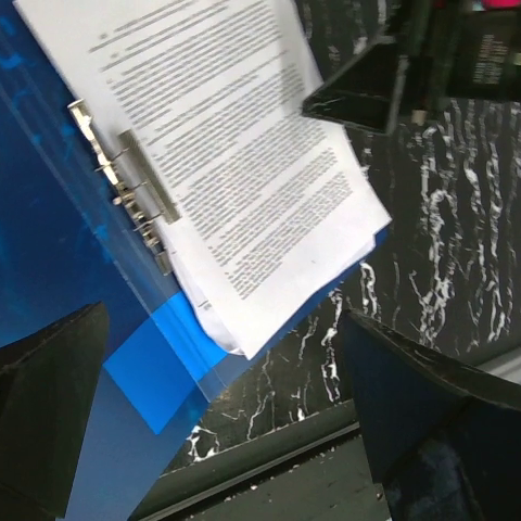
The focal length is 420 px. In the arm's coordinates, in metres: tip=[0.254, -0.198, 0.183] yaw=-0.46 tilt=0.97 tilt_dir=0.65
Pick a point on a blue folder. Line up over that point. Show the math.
Blue folder: pixel (5, 236)
Spot straight below the gripper: (93, 283)
Offset right in the image ≈ -0.054 m
Offset up in the image ≈ 0.031 m
Image right, in the arm's axes = (cos(yaw), sin(yaw)) = (cos(-0.46), sin(-0.46)) = (0.896, -0.444)
Image up, in the arm's axes = (-sin(yaw), cos(yaw)) = (0.444, 0.896)
Move = offset right × image right + offset up × image up = -0.054 × (0.896, -0.444) + 0.031 × (0.444, 0.896) = (-0.035, 0.052) m
New position = tip + move = (0.254, -0.198) + (-0.035, 0.052) = (0.219, -0.146) m
Distance to move = √((-0.035)² + 0.052²) = 0.063 m
Already lined up (within 0.02 m)? 0.063 ≥ 0.02, so no
